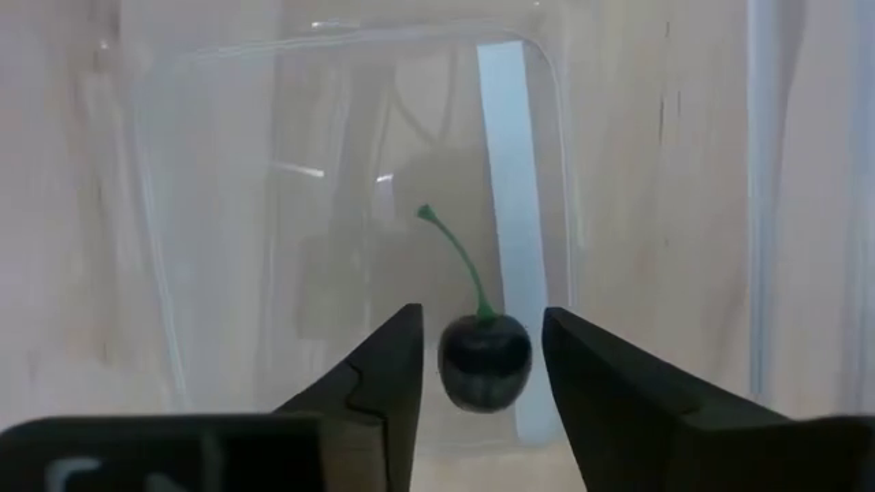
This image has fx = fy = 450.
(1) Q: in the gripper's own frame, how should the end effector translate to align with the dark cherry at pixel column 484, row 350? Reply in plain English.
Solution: 1 millimeter to the right and 3 millimeters down should do it.
